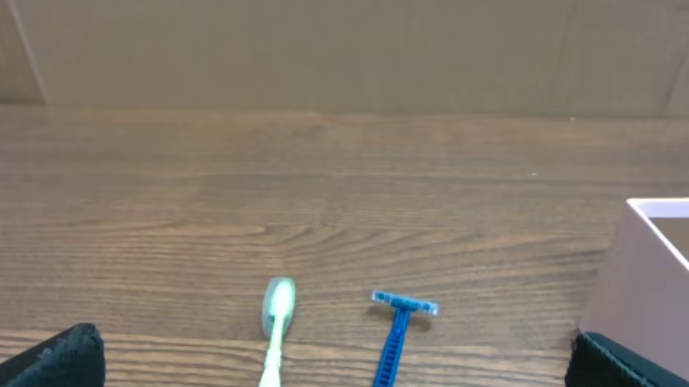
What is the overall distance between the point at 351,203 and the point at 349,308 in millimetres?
128

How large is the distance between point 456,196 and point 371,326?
0.180 metres

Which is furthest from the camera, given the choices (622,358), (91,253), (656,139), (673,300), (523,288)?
(656,139)

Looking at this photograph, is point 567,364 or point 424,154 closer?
point 567,364

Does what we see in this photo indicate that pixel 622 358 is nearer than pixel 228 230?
Yes

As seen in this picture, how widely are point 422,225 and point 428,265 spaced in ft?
0.164

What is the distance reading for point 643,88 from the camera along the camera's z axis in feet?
1.907

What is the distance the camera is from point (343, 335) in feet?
1.017

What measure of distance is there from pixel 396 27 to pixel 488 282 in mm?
332

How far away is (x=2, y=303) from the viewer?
1.082 ft

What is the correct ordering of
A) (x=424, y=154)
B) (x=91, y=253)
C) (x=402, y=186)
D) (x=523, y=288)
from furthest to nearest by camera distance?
(x=424, y=154)
(x=402, y=186)
(x=91, y=253)
(x=523, y=288)

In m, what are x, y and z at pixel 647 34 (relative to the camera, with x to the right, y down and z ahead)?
(0.353, -0.186, 0.546)

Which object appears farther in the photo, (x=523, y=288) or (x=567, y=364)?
(x=523, y=288)

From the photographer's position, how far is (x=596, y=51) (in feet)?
1.837

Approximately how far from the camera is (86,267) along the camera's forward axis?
361mm

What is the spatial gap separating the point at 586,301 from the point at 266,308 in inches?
8.75

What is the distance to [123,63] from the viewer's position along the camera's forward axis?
1.939 ft

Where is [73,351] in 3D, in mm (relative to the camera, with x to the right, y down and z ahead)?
(-49, 28, 85)

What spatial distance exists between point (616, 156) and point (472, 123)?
16.3 centimetres

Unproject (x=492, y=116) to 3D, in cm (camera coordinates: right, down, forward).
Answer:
(18.9, -9.9, 60.4)

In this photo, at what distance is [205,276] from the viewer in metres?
0.354

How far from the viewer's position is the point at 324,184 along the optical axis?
463 mm

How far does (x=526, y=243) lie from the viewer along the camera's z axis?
39.0 cm
